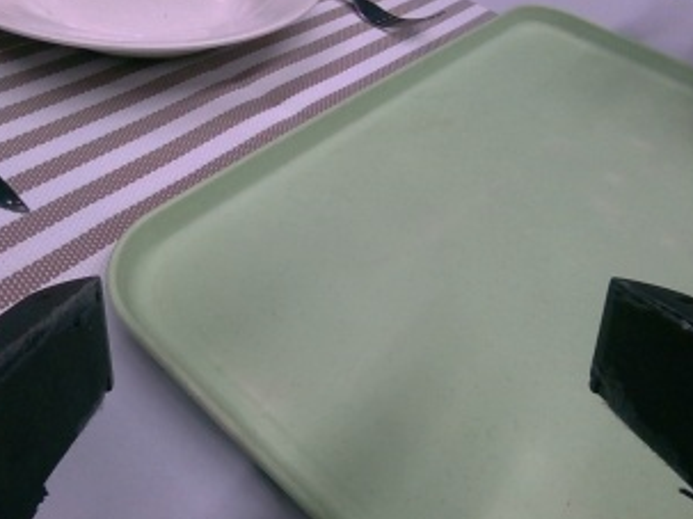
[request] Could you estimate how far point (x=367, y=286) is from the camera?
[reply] ~7.3 inches
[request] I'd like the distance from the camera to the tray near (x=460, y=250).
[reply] ~8.2 inches
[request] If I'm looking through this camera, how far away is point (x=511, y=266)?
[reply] ~8.2 inches
